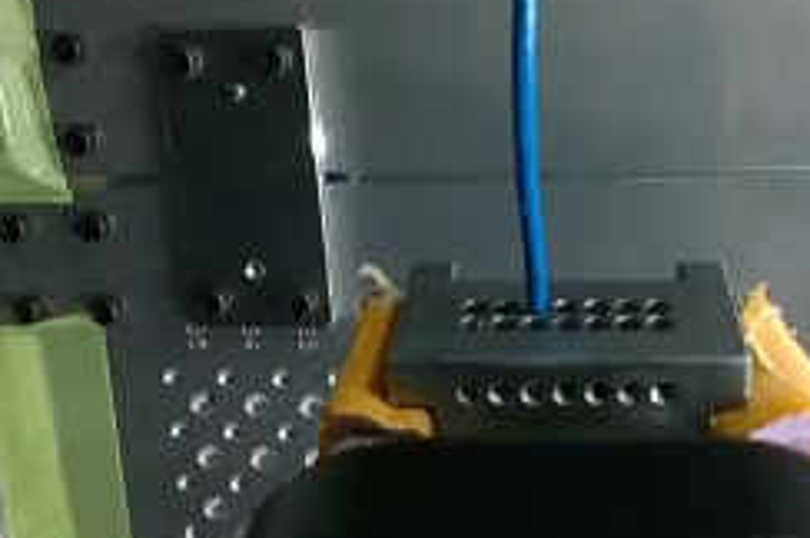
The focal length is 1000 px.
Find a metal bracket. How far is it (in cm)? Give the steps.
Position in the image: (243, 194)
Opposite edges: (231, 32), (256, 323)
Apparent size = sqrt((256 - 231)**2 + (323 - 32)**2) = 292 px
Real size ~ 9.6 cm
Depth = focal length * real size / apparent size = 1000 * 9.6 / 292 = 32.9 cm
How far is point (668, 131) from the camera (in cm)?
30.7
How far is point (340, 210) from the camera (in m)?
0.33
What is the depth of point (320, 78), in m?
0.32
